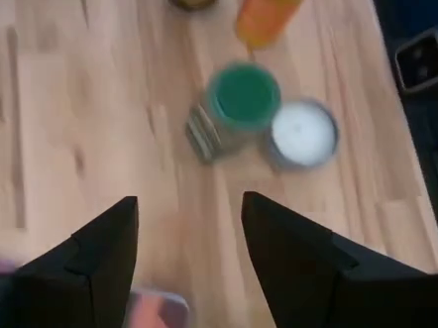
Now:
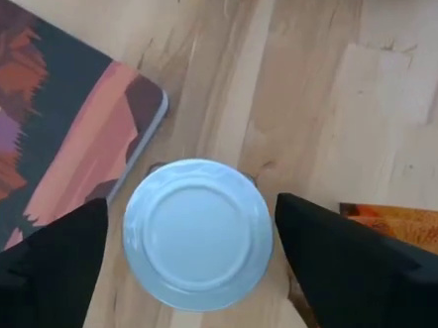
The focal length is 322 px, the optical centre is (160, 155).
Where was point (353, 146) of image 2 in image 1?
hidden
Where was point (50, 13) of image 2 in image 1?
hidden
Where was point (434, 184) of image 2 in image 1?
hidden
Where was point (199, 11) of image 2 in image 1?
[181, 225]
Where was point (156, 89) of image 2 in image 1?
[178, 304]
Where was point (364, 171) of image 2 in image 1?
hidden
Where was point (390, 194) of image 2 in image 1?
hidden
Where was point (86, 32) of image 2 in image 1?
hidden
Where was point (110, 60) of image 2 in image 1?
[135, 292]
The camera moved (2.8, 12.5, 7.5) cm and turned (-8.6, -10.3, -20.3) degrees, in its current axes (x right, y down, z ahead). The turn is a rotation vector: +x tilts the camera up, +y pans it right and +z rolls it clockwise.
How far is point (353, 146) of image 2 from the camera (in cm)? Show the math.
Same point in image 1: hidden, so can't triangulate
Estimated depth: about 19.2 cm
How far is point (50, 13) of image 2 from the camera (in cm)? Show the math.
Same point in image 1: hidden, so can't triangulate
Estimated depth: about 21.8 cm
